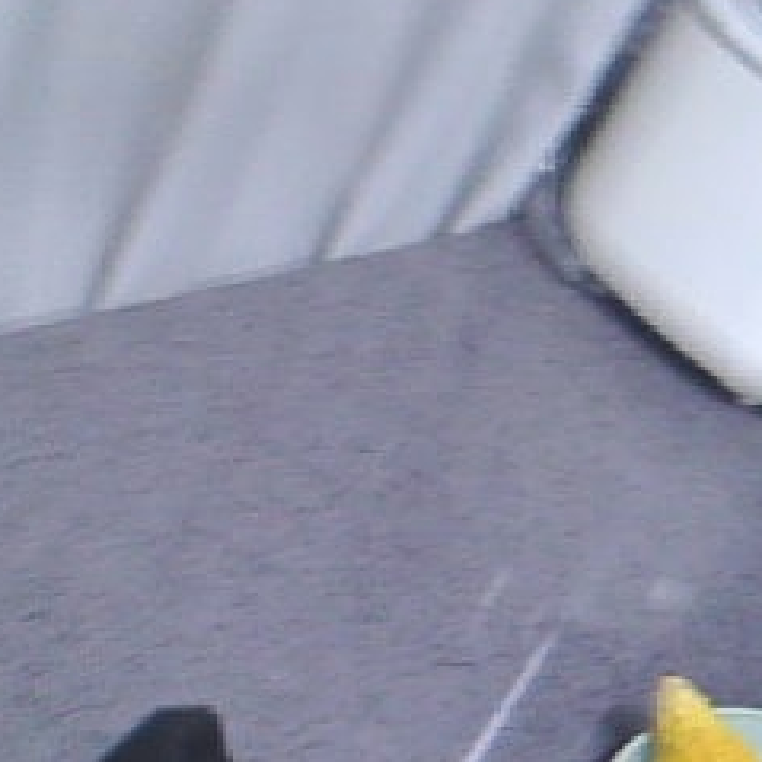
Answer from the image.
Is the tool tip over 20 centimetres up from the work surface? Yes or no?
Yes.
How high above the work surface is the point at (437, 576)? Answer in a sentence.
The point at (437, 576) is 0.0 centimetres above the work surface.
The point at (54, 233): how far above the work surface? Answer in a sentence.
The point at (54, 233) is 2.9 centimetres above the work surface.
